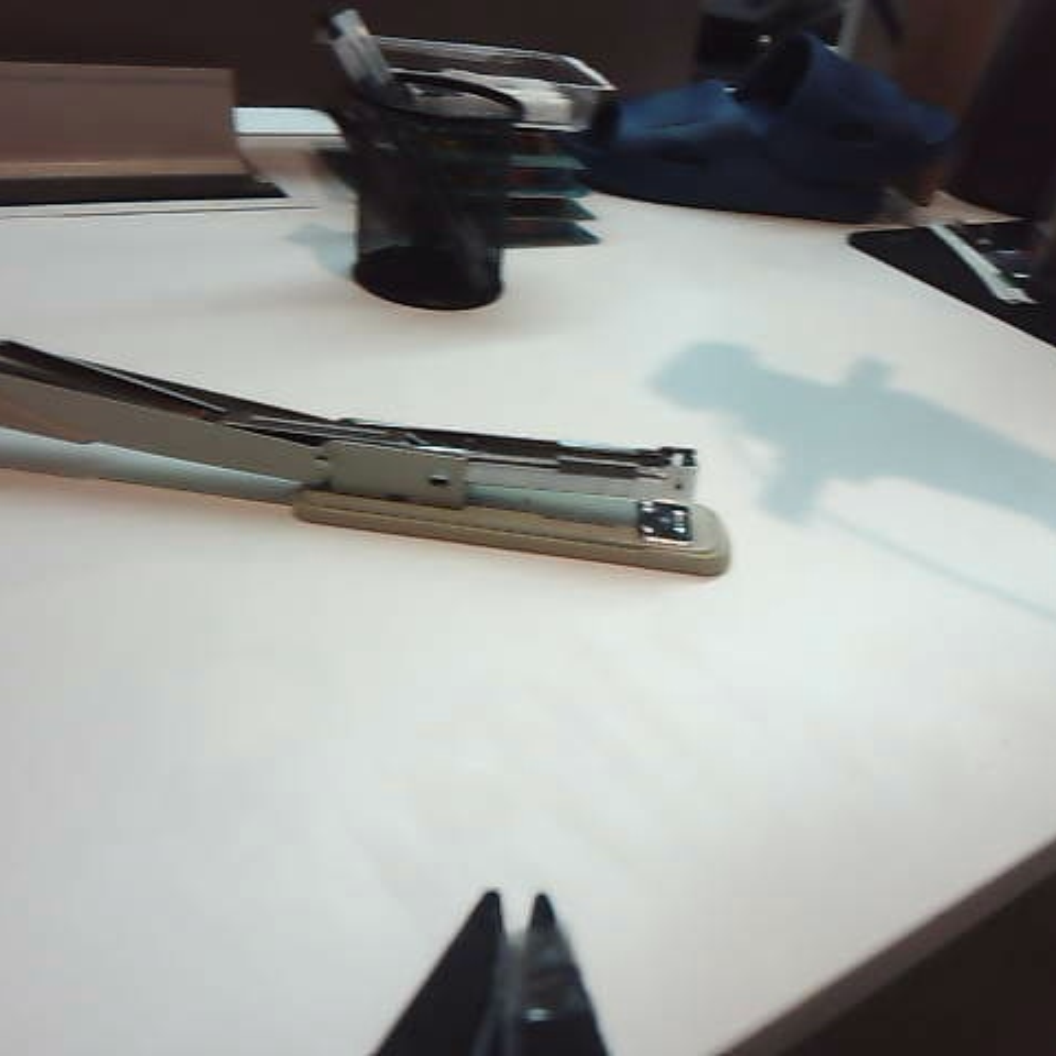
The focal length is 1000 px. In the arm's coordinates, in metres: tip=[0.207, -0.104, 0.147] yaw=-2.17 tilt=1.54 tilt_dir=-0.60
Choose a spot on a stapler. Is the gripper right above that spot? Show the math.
Stapler: pixel (328, 452)
Going straight down, the gripper lands: below the image
Gap right in the image: about -0.086 m
Gap up in the image: about 0.256 m
Image right, in the arm's axes = (cos(yaw), sin(yaw)) = (cos(-2.17), sin(-2.17)) = (-0.564, -0.826)
Image up, in the arm's axes = (-sin(yaw), cos(yaw)) = (0.826, -0.564)
Move = gap right * image right + gap up * image up = -0.086 * (-0.564, -0.826) + 0.256 * (0.826, -0.564) = (0.260, -0.073) m
New position = tip + move = (0.207, -0.104) + (0.260, -0.073) = (0.467, -0.177) m
Distance to move = sqrt(0.260^2 + (-0.073)^2) = 0.270 m
Lined up (within 0.02 m)? 0.270 >= 0.02, so no
